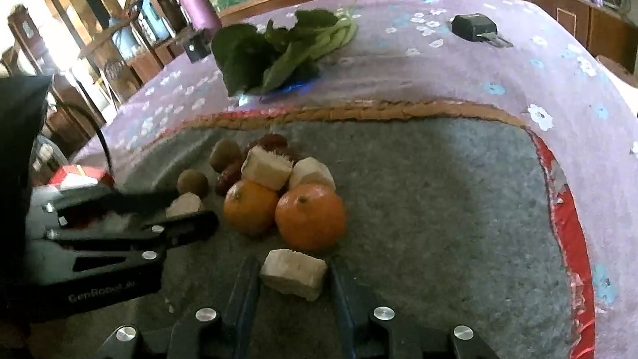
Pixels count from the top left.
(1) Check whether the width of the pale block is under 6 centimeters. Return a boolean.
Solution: True
